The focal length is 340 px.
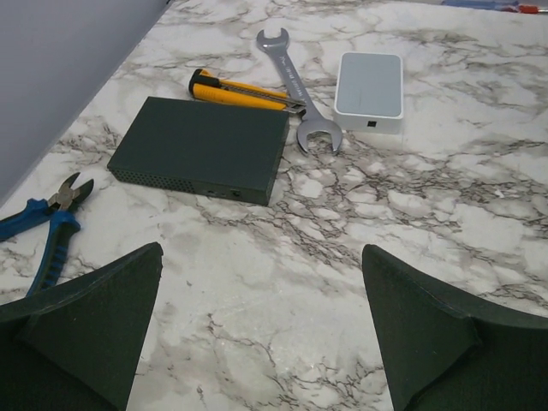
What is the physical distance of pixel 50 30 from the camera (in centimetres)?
38.7

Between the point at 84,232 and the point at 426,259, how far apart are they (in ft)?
1.01

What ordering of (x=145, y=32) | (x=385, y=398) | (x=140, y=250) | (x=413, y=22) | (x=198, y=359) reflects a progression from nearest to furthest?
(x=140, y=250) → (x=385, y=398) → (x=198, y=359) → (x=413, y=22) → (x=145, y=32)

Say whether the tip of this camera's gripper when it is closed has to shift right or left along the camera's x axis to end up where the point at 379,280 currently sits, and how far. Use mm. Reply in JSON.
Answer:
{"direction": "right", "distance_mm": 45}

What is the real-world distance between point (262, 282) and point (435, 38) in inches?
15.05

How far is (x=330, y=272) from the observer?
0.912ft

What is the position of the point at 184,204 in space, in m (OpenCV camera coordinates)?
(-0.089, -0.005, 0.322)

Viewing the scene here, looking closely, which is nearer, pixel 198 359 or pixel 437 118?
pixel 198 359

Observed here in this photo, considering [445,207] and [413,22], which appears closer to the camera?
[445,207]

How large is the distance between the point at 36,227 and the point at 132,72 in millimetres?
229

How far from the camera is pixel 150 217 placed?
0.32 meters

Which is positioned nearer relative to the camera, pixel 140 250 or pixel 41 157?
pixel 140 250

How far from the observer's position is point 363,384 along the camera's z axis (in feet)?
0.77

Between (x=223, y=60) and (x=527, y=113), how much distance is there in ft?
1.16

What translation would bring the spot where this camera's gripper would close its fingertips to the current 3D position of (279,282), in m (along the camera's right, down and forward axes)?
(0.009, 0.041, 0.127)

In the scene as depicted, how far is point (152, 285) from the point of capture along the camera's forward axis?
13.8 cm

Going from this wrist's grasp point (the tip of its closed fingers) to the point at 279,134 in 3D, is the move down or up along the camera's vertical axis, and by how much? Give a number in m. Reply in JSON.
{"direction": "up", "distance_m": 0.091}

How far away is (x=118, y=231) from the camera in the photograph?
31.2 centimetres

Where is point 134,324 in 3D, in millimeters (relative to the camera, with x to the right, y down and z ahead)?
(-51, 41, 120)

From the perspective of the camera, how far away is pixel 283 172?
0.33 metres

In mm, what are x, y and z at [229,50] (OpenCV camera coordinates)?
(-63, -211, 441)

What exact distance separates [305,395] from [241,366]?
0.05 m

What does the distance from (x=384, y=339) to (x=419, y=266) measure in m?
0.17

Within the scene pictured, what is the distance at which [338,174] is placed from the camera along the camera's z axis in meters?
0.33

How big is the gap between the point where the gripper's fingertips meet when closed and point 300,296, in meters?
0.13

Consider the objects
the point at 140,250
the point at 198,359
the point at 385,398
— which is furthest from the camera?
the point at 198,359

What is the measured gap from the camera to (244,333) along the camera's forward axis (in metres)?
0.26
